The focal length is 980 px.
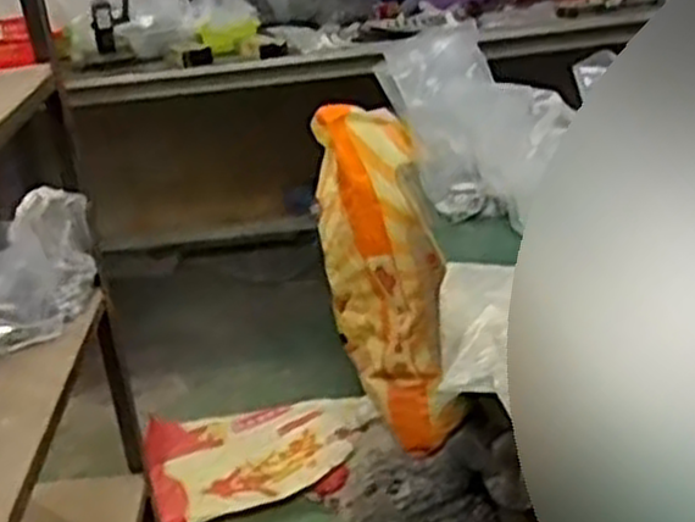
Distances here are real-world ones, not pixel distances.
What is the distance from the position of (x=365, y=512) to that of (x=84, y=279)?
71.4 cm

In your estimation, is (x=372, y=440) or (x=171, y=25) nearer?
(x=372, y=440)

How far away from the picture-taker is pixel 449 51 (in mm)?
1546

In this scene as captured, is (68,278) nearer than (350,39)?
Yes

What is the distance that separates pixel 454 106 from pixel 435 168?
0.336 feet

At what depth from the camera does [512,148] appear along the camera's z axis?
1.51m

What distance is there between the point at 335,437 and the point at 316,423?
0.08m

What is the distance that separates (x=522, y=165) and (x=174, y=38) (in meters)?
1.65

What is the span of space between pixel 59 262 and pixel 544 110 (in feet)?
2.68

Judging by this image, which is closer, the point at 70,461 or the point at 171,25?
the point at 70,461

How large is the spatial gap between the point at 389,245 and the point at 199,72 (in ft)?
4.13

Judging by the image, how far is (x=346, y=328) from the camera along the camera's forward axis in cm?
201.9

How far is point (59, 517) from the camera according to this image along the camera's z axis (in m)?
1.68

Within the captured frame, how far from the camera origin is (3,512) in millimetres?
1071

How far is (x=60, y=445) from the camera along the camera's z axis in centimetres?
236.2

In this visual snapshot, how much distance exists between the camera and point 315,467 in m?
2.12

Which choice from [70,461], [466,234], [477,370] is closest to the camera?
[477,370]

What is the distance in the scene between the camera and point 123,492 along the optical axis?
1.75 metres

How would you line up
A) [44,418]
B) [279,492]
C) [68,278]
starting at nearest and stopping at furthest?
[44,418]
[68,278]
[279,492]

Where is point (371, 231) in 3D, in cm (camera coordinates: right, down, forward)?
(4.5, -5.7, 185.4)

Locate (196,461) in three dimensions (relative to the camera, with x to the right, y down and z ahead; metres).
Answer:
(-0.352, 0.469, 2.278)

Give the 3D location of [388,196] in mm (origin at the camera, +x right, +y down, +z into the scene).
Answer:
(78, -123, 1873)

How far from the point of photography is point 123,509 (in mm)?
1675
